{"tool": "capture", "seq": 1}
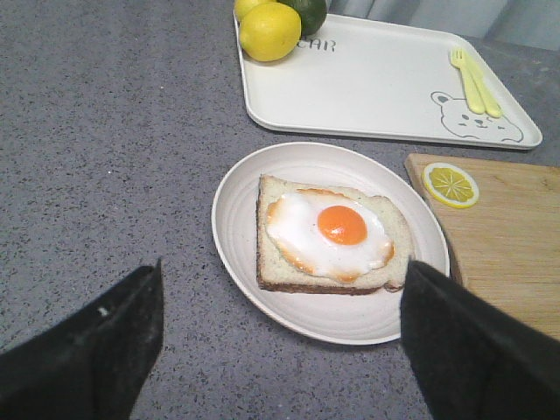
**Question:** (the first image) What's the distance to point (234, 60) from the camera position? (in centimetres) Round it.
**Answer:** 53 centimetres

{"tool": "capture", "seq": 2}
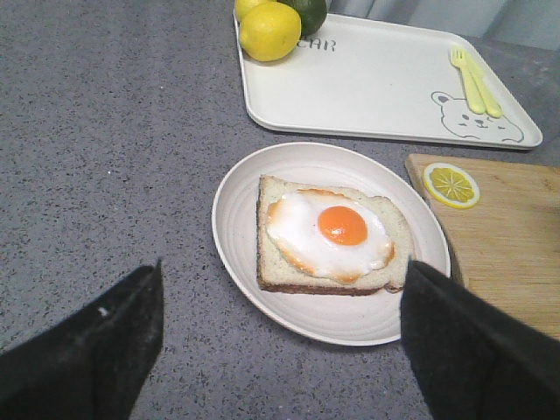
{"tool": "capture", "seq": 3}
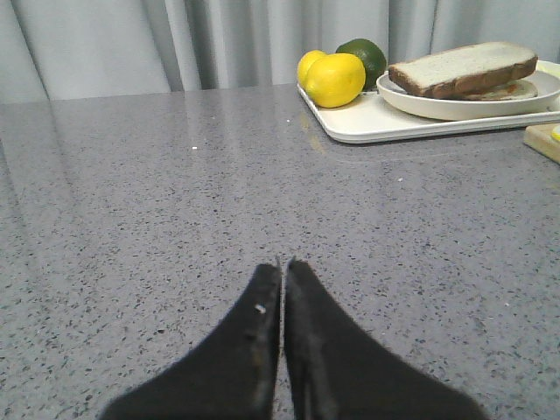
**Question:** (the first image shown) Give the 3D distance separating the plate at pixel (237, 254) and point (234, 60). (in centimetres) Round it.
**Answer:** 28 centimetres

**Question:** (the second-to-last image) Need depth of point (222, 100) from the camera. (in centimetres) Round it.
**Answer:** 47 centimetres

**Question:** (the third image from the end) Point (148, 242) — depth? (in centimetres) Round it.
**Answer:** 33 centimetres

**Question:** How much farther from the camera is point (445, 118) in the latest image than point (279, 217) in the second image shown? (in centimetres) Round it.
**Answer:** 10 centimetres

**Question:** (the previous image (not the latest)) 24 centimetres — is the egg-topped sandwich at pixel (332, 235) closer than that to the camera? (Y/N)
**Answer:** N

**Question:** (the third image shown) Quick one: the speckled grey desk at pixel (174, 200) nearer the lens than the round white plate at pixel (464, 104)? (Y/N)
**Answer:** Y

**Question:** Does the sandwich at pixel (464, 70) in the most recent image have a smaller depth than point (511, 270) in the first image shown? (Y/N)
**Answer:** N

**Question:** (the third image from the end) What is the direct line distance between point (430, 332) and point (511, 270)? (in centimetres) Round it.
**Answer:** 34 centimetres

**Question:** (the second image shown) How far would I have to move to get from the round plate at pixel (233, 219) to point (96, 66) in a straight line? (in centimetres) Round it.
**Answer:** 25 centimetres

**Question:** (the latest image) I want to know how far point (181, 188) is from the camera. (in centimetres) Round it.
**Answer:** 36 centimetres

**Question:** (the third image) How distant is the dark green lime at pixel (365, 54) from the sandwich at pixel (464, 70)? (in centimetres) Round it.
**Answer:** 15 centimetres

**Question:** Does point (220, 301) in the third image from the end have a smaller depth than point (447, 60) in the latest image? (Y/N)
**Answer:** Y

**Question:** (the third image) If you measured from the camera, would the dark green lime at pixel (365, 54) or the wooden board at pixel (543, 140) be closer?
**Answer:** the wooden board

